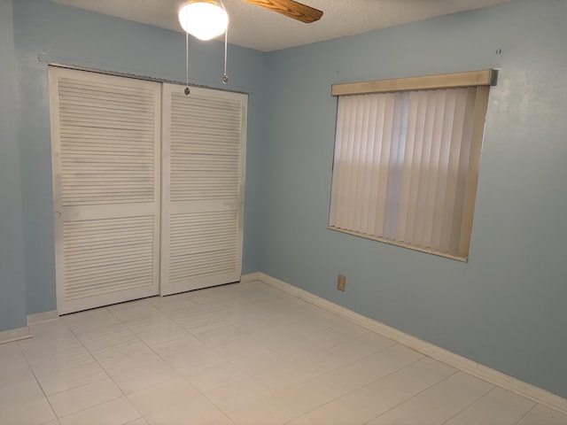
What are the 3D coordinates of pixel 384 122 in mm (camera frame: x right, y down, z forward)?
(775, -687, 3088)

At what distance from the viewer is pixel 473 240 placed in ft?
8.59

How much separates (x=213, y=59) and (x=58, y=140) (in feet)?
4.94

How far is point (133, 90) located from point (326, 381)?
8.76 ft

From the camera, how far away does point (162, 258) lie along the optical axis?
145 inches

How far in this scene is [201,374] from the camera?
2510 mm

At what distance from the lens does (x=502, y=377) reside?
2.53 metres

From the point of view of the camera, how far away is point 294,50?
3.78 meters

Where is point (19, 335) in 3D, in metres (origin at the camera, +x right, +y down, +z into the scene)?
(-1.84, 0.86, 2.82)

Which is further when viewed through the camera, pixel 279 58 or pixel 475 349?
pixel 279 58

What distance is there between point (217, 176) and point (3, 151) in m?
1.75

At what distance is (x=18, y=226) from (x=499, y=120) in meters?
3.22

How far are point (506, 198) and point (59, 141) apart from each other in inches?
123

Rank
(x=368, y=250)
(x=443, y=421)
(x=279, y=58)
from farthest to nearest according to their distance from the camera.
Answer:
(x=279, y=58) → (x=368, y=250) → (x=443, y=421)

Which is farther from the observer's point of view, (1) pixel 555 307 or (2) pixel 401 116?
(2) pixel 401 116

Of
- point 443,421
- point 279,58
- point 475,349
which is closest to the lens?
point 443,421

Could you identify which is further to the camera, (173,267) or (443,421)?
(173,267)

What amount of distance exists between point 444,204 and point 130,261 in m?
2.60

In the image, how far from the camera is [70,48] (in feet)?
9.69

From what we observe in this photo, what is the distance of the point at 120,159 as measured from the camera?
3348 millimetres

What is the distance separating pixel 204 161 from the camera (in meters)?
3.82

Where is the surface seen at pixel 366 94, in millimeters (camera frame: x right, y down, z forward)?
(655, -935, 3195)

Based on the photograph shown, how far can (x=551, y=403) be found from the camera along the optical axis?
233 centimetres
